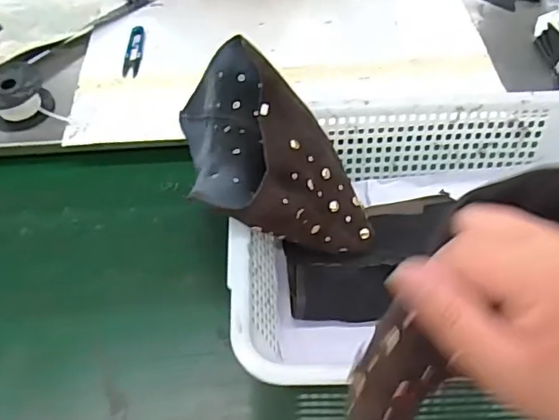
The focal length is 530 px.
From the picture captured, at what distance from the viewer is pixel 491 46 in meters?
0.77

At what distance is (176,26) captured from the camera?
77.2 cm

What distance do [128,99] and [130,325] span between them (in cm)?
30.4

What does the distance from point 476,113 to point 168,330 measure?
0.40 m

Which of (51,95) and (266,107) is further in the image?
(51,95)

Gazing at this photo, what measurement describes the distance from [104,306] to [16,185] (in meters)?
0.21

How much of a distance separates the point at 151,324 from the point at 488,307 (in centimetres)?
41.4

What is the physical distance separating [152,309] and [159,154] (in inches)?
8.67

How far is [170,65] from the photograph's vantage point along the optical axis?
2.416 feet

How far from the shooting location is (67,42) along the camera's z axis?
773mm

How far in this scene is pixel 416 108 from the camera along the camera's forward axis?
0.57 m

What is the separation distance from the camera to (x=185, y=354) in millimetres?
547

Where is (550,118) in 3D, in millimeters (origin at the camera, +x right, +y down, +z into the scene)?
(293, -99, 577)

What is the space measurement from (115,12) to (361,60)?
1.243 ft

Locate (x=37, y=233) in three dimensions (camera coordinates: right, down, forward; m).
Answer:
(-0.285, 0.028, 0.627)

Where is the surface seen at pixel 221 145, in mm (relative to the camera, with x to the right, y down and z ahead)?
(-58, -65, 539)

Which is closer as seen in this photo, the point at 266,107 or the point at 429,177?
the point at 266,107

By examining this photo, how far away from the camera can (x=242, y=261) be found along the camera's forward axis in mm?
462

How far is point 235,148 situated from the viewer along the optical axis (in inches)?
20.83

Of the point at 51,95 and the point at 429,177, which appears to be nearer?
the point at 429,177

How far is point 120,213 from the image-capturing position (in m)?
0.64

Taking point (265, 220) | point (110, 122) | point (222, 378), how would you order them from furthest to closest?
point (110, 122)
point (222, 378)
point (265, 220)

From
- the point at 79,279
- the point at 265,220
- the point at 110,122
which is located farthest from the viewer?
the point at 110,122
